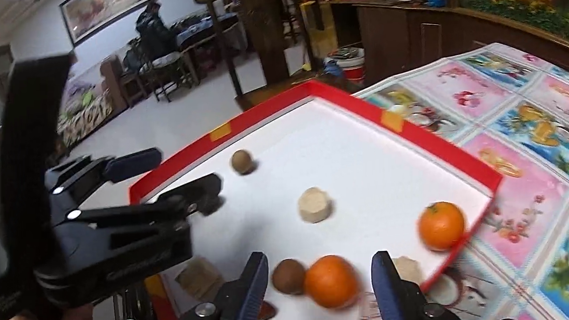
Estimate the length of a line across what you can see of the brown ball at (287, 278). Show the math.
Physical span ≈ 2.3 cm
Edges: (286, 294), (290, 258)
Span in pixels = √((290 - 286)² + (294 - 258)²) = 36 px
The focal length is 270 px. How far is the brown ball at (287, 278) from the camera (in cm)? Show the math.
Distance = focal length · physical span / span in pixels = 270 · 2.3 / 36 = 17.2 cm
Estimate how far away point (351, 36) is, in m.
1.904
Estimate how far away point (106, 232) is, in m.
0.094
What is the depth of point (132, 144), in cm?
226.9
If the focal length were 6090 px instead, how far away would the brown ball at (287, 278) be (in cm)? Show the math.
Distance = focal length · physical span / span in pixels = 6090 · 2.3 / 36 = 389.1 cm
